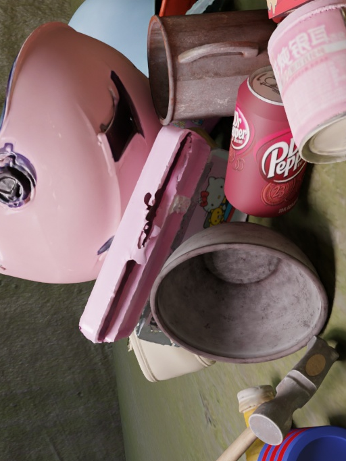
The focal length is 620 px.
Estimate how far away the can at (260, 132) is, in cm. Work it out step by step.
Endpoints: (269, 66), (253, 216)
Real size ≈ 12.0 cm
Apparent size = √((269 - 253)² + (216 - 66)²) = 151 px
Distance = focal length · real size / apparent size = 620 · 12.0 / 151 = 49.3 cm
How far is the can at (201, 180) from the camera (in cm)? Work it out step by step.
Endpoints: (191, 126), (175, 248)
Real size ≈ 13.9 cm
Apparent size = √((191 - 175)² + (248 - 126)²) = 123 px
Distance = focal length · real size / apparent size = 620 · 13.9 / 123 = 70.1 cm
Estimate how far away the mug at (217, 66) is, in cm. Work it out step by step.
Endpoints: (148, 65), (269, 65)
Real size ≈ 10.1 cm
Apparent size = 269 - 148 = 121 px
Distance = focal length · real size / apparent size = 620 · 10.1 / 121 = 51.8 cm
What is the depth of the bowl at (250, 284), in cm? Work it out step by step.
Endpoints: (150, 294), (327, 295)
Real size ≈ 15.1 cm
Apparent size = √((327 - 150)² + (295 - 294)²) = 177 px
Distance = focal length · real size / apparent size = 620 · 15.1 / 177 = 52.9 cm
